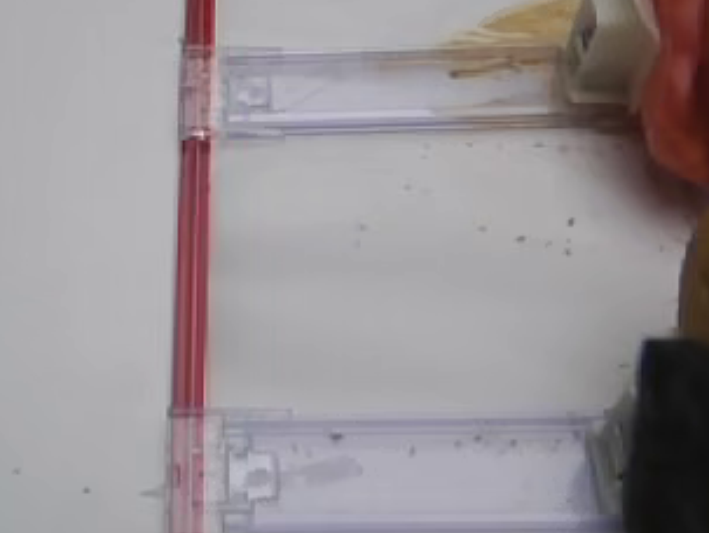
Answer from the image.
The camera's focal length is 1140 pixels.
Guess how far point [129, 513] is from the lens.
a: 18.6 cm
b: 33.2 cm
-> b
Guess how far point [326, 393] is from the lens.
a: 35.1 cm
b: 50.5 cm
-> a
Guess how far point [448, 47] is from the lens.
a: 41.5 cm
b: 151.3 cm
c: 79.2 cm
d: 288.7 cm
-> a
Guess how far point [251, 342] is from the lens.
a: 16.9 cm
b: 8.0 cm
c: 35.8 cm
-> c
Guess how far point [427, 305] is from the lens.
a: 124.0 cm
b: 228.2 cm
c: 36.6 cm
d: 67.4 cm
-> c
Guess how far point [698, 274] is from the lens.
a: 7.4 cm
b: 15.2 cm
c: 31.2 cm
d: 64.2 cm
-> c
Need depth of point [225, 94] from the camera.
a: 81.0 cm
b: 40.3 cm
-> b
